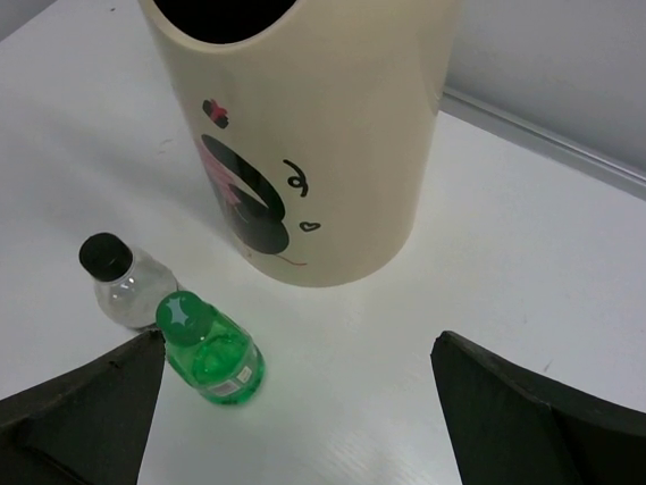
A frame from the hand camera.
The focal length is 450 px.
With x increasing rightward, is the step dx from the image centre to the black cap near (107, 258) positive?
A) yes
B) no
B)
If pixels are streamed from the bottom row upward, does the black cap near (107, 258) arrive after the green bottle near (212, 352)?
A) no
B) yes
B)
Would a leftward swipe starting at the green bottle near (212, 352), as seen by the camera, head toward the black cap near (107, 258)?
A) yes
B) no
A)
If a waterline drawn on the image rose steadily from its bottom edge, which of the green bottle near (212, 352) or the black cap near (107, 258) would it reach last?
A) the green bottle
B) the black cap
B)
